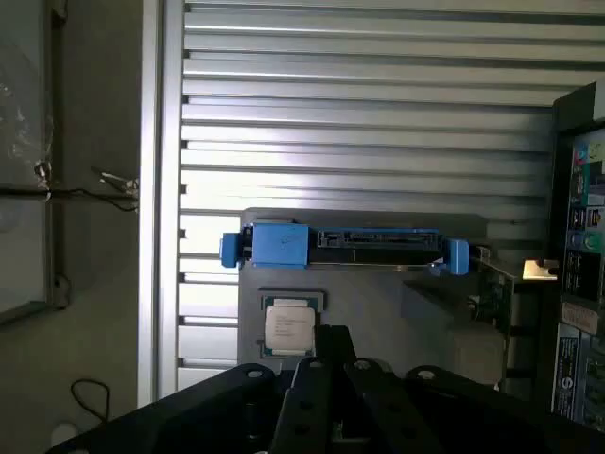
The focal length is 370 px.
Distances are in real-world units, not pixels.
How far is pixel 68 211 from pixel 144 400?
1.049 m

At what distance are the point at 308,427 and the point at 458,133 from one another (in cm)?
31.3

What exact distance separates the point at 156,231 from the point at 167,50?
6.45 inches

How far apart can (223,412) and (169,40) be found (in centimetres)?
34.0

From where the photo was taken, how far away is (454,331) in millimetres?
193

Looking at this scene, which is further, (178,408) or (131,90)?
(131,90)

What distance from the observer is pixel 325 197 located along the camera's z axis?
33.3cm

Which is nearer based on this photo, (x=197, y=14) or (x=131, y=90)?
(x=197, y=14)

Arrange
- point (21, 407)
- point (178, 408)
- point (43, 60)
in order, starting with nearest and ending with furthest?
point (178, 408) < point (43, 60) < point (21, 407)

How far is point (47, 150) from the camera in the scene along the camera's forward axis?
1063mm

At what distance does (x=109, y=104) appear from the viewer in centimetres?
113.5

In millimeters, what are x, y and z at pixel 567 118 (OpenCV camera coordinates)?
(214, -91, 296)

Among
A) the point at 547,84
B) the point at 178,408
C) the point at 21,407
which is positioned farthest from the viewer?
the point at 21,407

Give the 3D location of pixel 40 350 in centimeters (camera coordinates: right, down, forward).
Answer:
(-85.8, 39.1, 120.7)

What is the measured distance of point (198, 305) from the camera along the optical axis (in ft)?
1.113

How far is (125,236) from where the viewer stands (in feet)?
3.850

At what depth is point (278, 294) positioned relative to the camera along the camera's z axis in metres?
0.318

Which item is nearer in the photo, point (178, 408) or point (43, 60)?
point (178, 408)

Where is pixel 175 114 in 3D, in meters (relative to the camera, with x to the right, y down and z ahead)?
(-0.114, -0.105, 0.334)

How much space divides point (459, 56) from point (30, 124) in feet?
3.775

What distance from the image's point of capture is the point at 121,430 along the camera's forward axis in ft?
0.251

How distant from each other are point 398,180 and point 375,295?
104mm

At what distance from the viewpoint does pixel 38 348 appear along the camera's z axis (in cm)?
120.6
